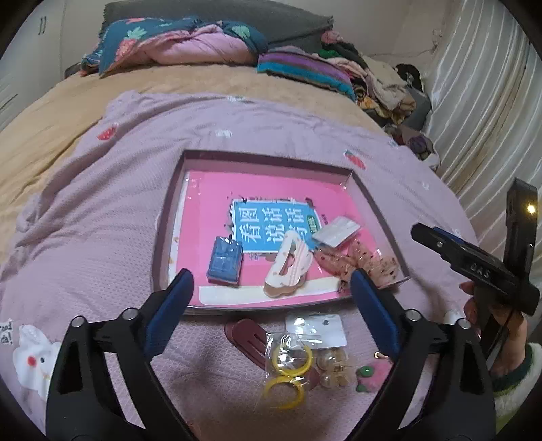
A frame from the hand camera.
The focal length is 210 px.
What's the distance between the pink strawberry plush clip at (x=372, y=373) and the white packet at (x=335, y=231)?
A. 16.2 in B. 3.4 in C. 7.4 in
C.
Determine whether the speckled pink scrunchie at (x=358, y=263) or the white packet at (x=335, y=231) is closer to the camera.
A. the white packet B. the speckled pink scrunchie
B.
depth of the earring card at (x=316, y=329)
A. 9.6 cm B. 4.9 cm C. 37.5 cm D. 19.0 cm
D.
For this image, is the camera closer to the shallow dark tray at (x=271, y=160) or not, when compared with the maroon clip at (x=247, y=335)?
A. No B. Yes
A.
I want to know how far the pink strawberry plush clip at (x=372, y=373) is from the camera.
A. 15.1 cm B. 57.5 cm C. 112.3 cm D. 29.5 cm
A.
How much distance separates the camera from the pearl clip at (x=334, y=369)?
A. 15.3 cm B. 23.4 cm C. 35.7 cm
A.
